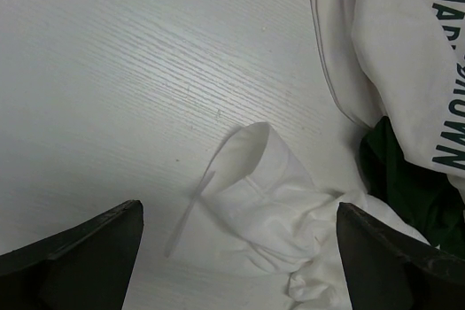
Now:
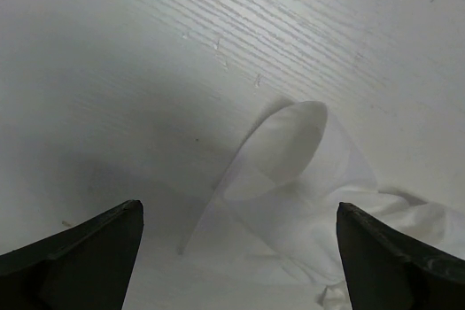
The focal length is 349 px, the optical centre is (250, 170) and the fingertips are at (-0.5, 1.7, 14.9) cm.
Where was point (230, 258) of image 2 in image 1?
[208, 254]
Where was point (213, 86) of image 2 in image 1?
[186, 119]
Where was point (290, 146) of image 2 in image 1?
[247, 159]
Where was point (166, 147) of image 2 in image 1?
[153, 167]
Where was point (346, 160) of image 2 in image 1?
[286, 160]
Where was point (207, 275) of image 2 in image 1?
[189, 275]
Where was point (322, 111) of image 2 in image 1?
[266, 127]
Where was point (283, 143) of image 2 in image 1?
[242, 158]
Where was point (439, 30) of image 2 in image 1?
[340, 72]
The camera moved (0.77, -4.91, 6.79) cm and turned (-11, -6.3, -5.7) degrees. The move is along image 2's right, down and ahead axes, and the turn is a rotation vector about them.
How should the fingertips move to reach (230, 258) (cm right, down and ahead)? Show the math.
Same point in image 1: (208, 254)
Lens distortion: small
Without the rotation = (208, 254) rotated by (11, 6.3, 5.7) degrees = (243, 183)
Parallax in y = 183 − 258 = -75 px
Pixels from centre = 183 − 170 = 13 px
Depth = (focal length × move down − pixels from centre × move ahead) ÷ parallax = (349 × (-4.91) − 13 × 6.79) ÷ (-75) = (-1713.59 − 88.27) ÷ (-75) = -1801.86 ÷ (-75) = 24.0 cm
Right of the camera = (x − centre x) × depth ÷ focal length = (230 − 250) × 24.0 ÷ 349 = -1.4 cm
Down from the camera = (y − centre y) × depth ÷ focal length = (258 − 170) × 24.0 ÷ 349 = 6.1 cm
From the fingertips = (right, down, depth) − fingertips = (-1.4, 6.1, 24.0) − (-0.5, 1.7, 14.9) = (-0.9, 4.4, 9.1) cm
Between the fingers? no
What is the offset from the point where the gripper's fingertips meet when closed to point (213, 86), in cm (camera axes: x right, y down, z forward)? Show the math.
Same point in image 1: (186, 119)
Lens distortion: small
Without the rotation = (186, 119) rotated by (11, 6.3, 5.7) degrees = (232, 44)
Parallax in y = 44 − 86 = -42 px
Pixels from centre = 44 − 170 = -126 px
Depth = (focal length × move down − pixels from centre × move ahead) ÷ parallax = (349 × (-4.91) − (-126) × 6.79) ÷ (-42) = (-1713.59 − (-855.54)) ÷ (-42) = -858.05 ÷ (-42) = 20.4 cm
Right of the camera = (x − centre x) × depth ÷ focal length = (213 − 250) × 20.4 ÷ 349 = -2.2 cm
Down from the camera = (y − centre y) × depth ÷ focal length = (86 − 170) × 20.4 ÷ 349 = -4.9 cm
From the fingertips = (right, down, depth) − fingertips = (-2.2, -4.9, 20.4) − (-0.5, 1.7, 14.9) = (-1.7, -6.6, 5.5) cm
Between the fingers? no
